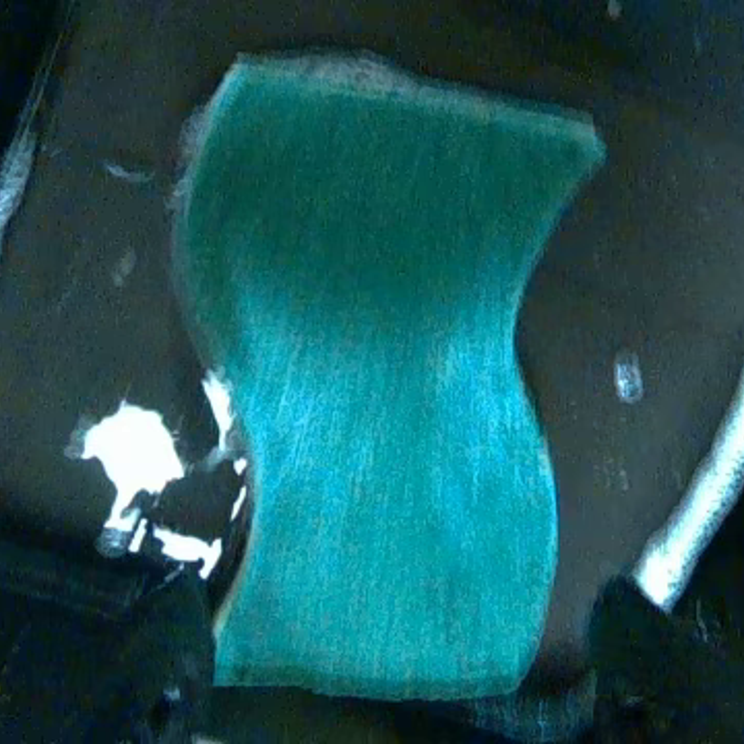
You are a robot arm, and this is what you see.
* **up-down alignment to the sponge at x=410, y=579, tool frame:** 3 cm down.
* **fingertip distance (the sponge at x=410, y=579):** 5 cm.
